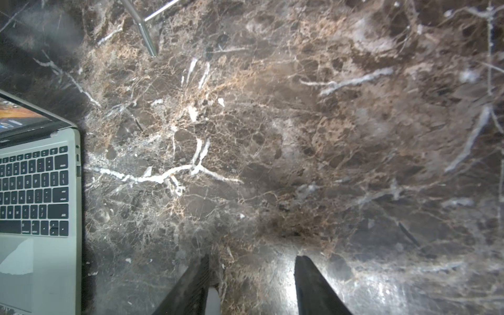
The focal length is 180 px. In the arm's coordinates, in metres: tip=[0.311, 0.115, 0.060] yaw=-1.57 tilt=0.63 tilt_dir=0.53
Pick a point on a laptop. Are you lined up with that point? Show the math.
Laptop: pixel (41, 192)
Spot straight below the gripper: (271, 234)
Error right in the picture ~ -0.296 m
Error up in the picture ~ 0.022 m
Picture right, in the arm's axes = (cos(yaw), sin(yaw)) = (cos(-1.57), sin(-1.57)) = (0.001, -1.000)
Picture up, in the arm's axes = (-sin(yaw), cos(yaw)) = (1.000, 0.001)
Move = error right * picture right + error up * picture up = -0.296 * (0.001, -1.000) + 0.022 * (1.000, 0.001) = (0.022, 0.296) m
New position = tip + move = (0.311, 0.115) + (0.022, 0.296) = (0.333, 0.411) m
Distance to move = sqrt(0.022**2 + 0.296**2) = 0.297 m
Lined up (within 0.02 m)? 0.297 >= 0.02, so no
